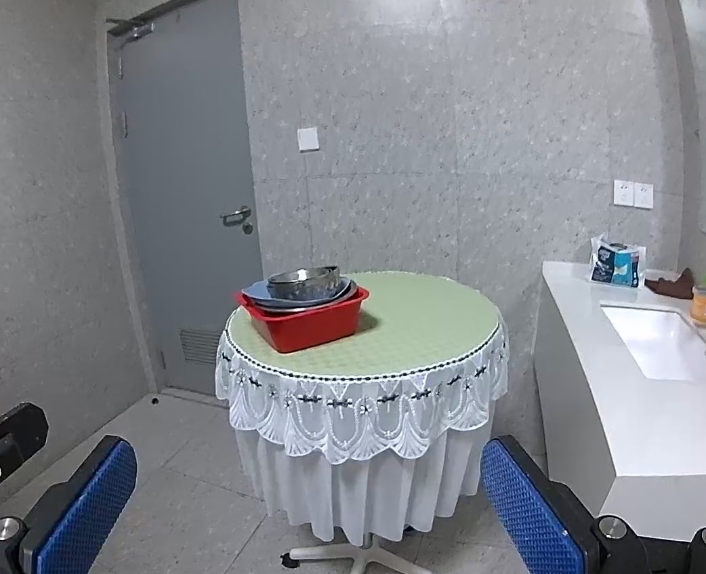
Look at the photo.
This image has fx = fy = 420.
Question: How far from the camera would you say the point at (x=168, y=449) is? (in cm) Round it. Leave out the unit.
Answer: 184

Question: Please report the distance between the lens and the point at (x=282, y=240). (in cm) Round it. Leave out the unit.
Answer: 180

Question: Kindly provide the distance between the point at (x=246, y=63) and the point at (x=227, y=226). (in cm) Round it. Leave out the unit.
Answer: 78

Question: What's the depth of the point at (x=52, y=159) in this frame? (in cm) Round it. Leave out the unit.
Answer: 164

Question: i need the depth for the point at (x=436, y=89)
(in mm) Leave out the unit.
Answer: 1473

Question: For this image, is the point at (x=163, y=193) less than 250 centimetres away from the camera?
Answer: Yes.

